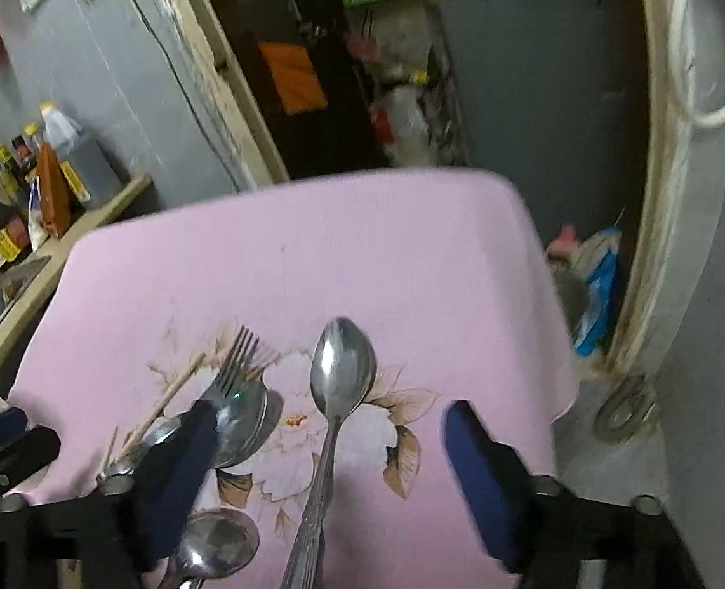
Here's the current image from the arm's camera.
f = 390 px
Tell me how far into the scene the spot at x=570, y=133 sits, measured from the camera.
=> 80.7 centimeters
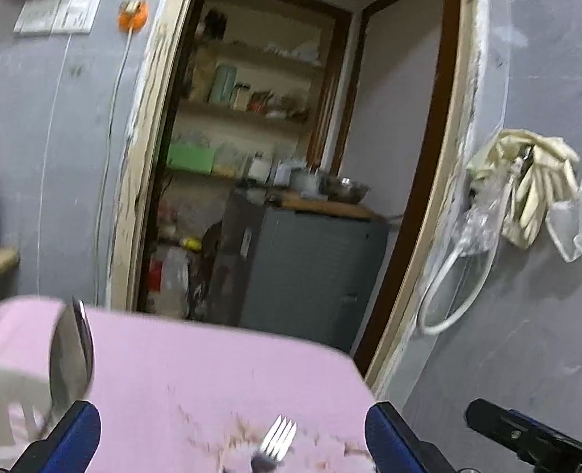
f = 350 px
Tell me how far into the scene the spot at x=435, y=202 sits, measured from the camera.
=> 84.6 centimeters
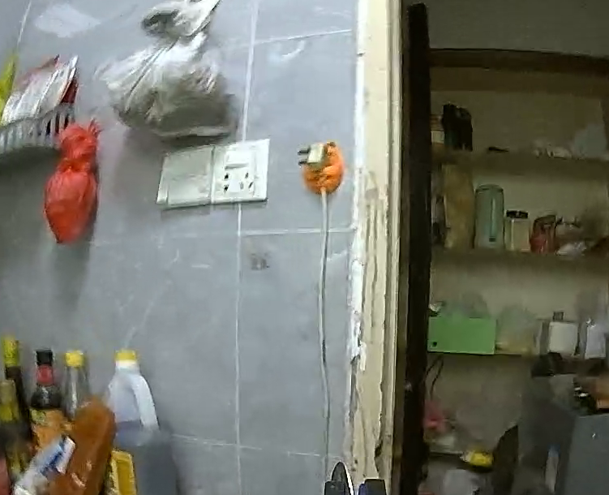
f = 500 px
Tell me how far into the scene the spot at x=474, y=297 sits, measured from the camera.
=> 186.1 centimeters
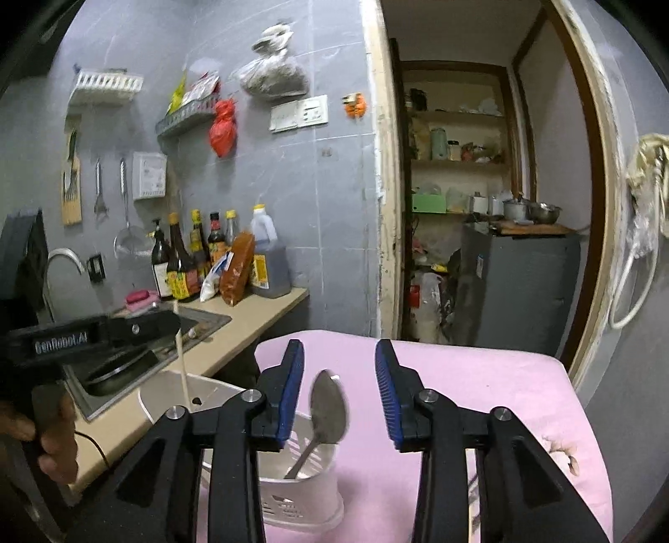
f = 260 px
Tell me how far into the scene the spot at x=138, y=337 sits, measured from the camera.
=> 12.1 centimeters
